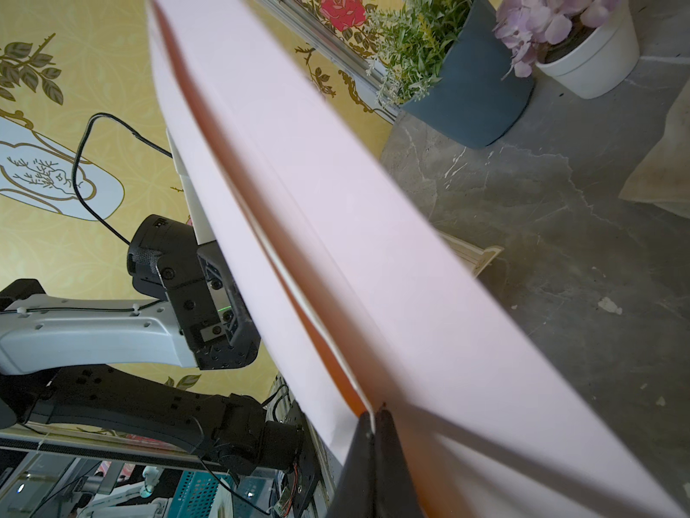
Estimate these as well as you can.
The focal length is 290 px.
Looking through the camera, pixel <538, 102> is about 32cm away.
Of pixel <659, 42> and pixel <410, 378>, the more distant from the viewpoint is pixel <659, 42>.
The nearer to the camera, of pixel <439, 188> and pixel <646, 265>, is pixel <646, 265>.
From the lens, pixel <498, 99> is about 32cm away.
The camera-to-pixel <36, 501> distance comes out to 72cm.
